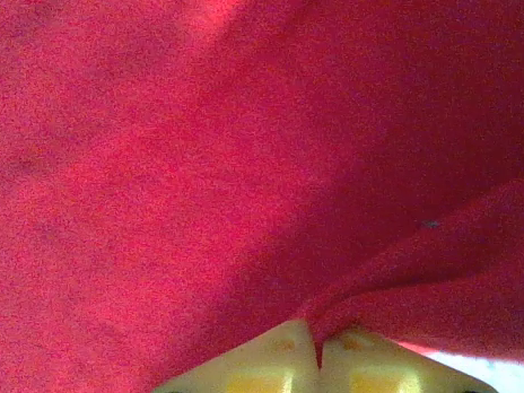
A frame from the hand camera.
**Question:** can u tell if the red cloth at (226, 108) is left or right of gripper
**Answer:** left

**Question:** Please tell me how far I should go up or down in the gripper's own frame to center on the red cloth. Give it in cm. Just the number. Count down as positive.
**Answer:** -3.4

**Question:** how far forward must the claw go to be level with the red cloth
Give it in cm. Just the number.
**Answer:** 5.6

